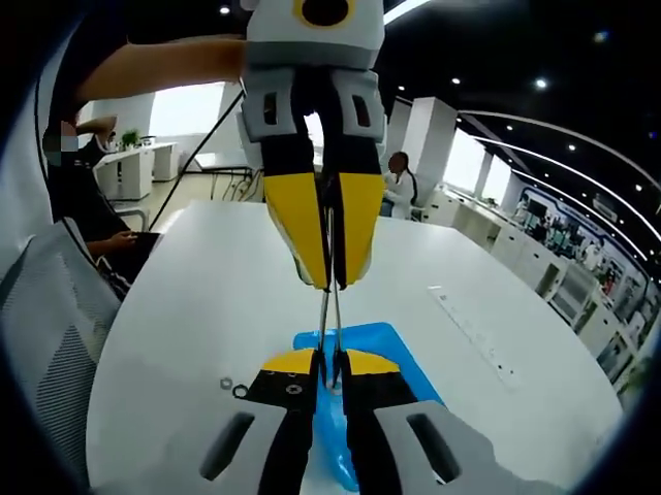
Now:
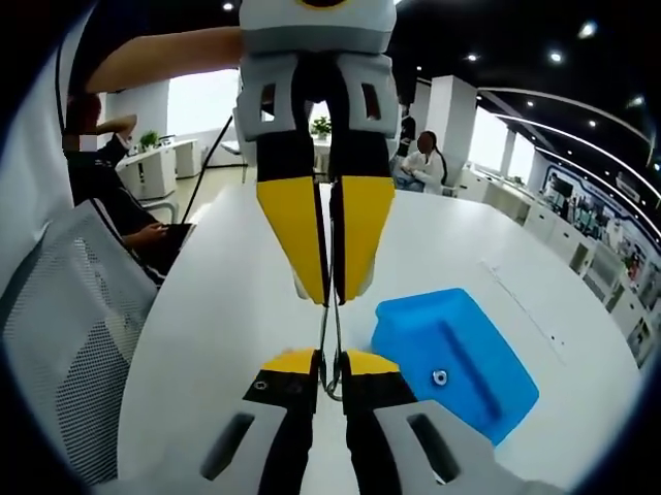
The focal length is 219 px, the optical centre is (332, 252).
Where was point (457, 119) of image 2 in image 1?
[434, 140]
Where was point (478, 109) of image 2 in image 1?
[457, 131]
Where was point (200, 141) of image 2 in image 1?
[180, 145]
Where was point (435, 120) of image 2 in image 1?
[412, 140]
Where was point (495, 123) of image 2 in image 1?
[472, 145]
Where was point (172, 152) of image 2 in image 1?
[152, 153]
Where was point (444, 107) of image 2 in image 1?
[422, 128]
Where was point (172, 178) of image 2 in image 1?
[149, 181]
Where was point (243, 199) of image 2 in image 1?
[204, 217]
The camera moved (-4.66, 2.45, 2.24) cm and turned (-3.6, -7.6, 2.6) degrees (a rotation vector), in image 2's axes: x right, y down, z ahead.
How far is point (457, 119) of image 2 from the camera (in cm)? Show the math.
Same point in image 1: (434, 140)
Lens distortion: too large to triangulate
Depth by eye ≈ 305.5 cm
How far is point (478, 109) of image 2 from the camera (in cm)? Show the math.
Same point in image 1: (457, 131)
Lens distortion: too large to triangulate
Depth by eye ≈ 326.5 cm
